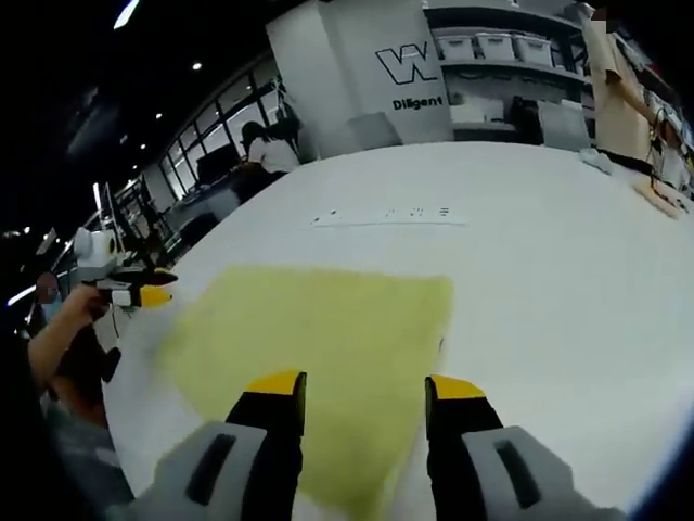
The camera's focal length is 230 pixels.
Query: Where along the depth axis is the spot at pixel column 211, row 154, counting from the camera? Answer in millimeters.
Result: 2040 mm
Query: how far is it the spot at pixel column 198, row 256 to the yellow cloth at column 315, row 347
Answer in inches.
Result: 19.7 in
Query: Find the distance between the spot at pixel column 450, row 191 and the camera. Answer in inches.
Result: 14.9 in
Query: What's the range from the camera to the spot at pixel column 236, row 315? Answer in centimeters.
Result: 26.2 cm
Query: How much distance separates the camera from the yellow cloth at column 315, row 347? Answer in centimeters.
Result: 19.8 cm
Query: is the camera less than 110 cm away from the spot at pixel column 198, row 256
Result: yes
